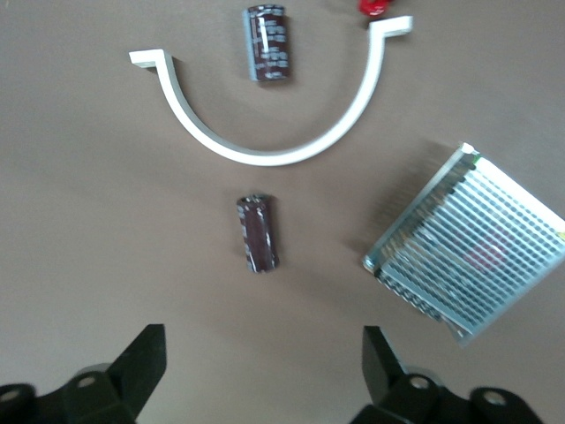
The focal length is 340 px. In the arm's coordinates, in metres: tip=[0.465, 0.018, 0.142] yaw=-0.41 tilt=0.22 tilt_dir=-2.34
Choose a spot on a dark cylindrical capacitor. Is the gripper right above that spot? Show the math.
Dark cylindrical capacitor: at (263, 21)
Spot straight below the gripper: (286, 237)
Gap right in the picture: about -0.009 m
Gap up in the picture: about 0.166 m
Picture right, in the arm's axes = (cos(yaw), sin(yaw)) = (cos(-0.41), sin(-0.41)) = (0.917, -0.399)
Picture up, in the arm's axes = (-sin(yaw), cos(yaw)) = (0.399, 0.917)
Move = gap right * picture right + gap up * picture up = -0.009 * (0.917, -0.399) + 0.166 * (0.399, 0.917) = (0.058, 0.156) m
Target = tip + move = (0.465, 0.018) + (0.058, 0.156) = (0.523, 0.174) m
Length of the move = sqrt(0.058^2 + 0.156^2) = 0.166 m
Lined up (within 0.02 m)? 0.166 >= 0.02, so no
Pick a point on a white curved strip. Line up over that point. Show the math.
White curved strip: at (381, 30)
Spot straight below the gripper: (286, 237)
Gap right in the picture: about 0.069 m
Gap up in the picture: about 0.159 m
Picture right, in the arm's axes = (cos(yaw), sin(yaw)) = (cos(-0.41), sin(-0.41)) = (0.917, -0.399)
Picture up, in the arm's axes = (-sin(yaw), cos(yaw)) = (0.399, 0.917)
Move = gap right * picture right + gap up * picture up = 0.069 * (0.917, -0.399) + 0.159 * (0.399, 0.917) = (0.127, 0.118) m
Target = tip + move = (0.465, 0.018) + (0.127, 0.118) = (0.592, 0.136) m
Length of the move = sqrt(0.127^2 + 0.118^2) = 0.173 m
Lined up already (within 0.02 m)? 0.173 >= 0.02, so no
